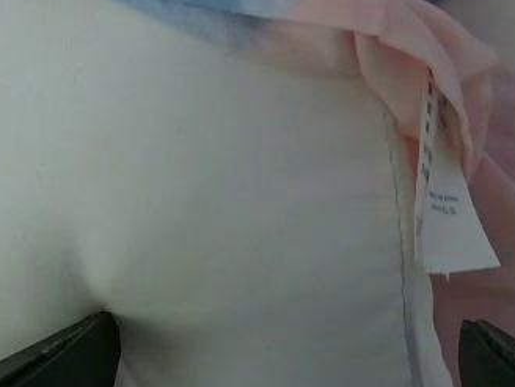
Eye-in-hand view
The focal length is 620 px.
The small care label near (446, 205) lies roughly 0.049 m from the fingertips.
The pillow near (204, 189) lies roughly 0.038 m from the fingertips.
